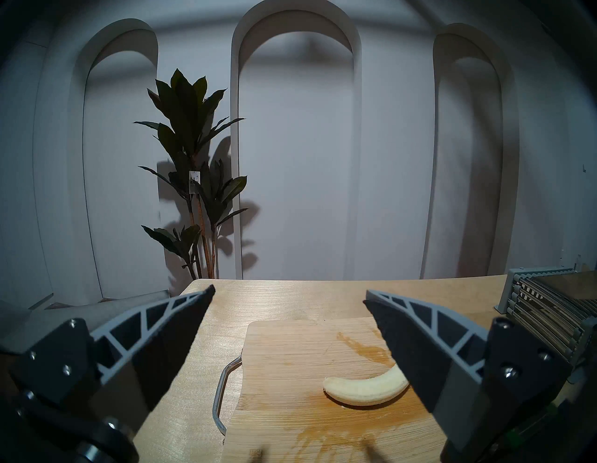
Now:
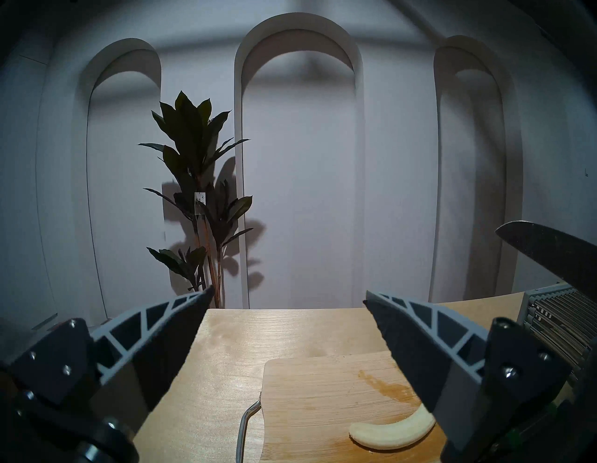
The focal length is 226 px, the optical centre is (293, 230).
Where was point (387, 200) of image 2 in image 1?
[381, 184]
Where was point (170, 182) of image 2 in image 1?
[165, 161]
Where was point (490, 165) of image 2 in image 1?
[486, 154]
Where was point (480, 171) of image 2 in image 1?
[475, 160]
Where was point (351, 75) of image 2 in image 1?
[350, 58]
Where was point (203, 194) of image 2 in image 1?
[197, 173]
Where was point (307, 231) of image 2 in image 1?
[301, 214]
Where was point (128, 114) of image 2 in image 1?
[124, 93]
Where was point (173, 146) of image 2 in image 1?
[168, 124]
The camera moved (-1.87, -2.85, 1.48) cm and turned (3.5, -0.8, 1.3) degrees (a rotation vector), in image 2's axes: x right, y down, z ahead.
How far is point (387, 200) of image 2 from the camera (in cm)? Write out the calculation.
In image 1: (381, 184)
Lens distortion: small
With the camera's turn undone = (381, 184) rotated by (-3.5, 0.8, -1.3) degrees = (383, 196)
Parallax in x = 383 - 387 = -4 px, too small to triangulate
Depth by eye ~ 141.0 cm
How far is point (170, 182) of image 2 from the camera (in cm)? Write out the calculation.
In image 1: (165, 161)
Lens distortion: small
With the camera's turn undone = (165, 161) rotated by (-3.5, 0.8, -1.3) degrees = (170, 179)
Parallax in y = 179 - 182 = -3 px, too small to triangulate
Depth by eye ~ 140.6 cm
